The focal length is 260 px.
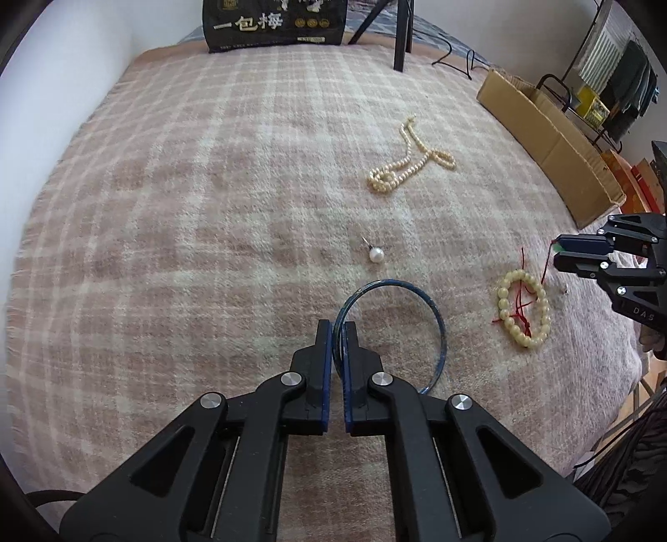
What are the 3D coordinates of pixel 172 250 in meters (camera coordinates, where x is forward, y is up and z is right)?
(0.139, 0.008, -0.102)

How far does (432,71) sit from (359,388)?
0.468m

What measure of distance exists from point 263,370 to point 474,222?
0.585 ft

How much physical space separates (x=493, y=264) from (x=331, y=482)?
0.178m

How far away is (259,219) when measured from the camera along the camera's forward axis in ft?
0.511

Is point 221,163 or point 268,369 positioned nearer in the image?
point 268,369

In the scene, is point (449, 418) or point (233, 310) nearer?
point (449, 418)

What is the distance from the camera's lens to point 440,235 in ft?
0.552

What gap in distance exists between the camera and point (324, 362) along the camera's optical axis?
87 millimetres

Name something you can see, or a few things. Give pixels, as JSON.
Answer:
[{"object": "thin blue bangle", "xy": [431, 304]}]

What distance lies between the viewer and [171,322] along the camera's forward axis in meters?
0.122

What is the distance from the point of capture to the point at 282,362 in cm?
12.4

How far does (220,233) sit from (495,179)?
0.244m

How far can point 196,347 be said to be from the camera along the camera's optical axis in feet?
0.391

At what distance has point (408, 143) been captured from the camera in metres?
0.205

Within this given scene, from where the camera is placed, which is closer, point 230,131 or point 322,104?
point 230,131

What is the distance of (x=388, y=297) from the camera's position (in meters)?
0.146

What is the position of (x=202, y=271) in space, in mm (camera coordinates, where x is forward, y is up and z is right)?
(137, -5, -77)
